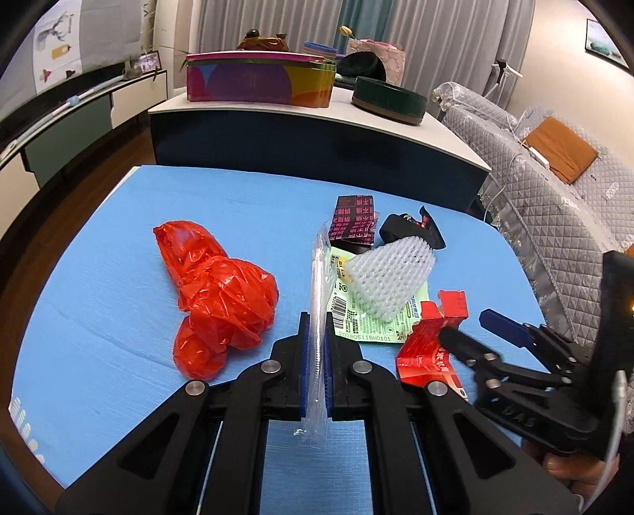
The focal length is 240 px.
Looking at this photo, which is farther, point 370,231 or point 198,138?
point 198,138

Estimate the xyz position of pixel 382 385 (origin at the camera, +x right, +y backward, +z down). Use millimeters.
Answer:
(21, -68, 40)

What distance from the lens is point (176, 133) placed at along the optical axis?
1.014 ft

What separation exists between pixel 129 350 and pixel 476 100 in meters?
2.036

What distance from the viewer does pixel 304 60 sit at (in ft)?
0.826

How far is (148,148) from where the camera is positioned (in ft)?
3.497

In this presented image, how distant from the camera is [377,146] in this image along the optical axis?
32.1cm

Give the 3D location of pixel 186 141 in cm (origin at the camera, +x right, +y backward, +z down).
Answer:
(-21.2, -32.0, -18.9)

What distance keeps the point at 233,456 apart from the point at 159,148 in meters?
0.450

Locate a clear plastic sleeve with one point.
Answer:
[317,277]

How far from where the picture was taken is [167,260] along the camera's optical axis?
0.184 meters

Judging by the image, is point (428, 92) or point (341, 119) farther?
point (428, 92)

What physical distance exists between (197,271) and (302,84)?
298 millimetres

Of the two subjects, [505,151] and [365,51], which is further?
[505,151]

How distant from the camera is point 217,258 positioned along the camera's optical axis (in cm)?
17.5

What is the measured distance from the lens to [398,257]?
216 mm

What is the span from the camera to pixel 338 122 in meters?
0.301

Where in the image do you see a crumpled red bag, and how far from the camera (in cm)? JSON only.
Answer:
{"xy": [218, 293], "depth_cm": 13.7}
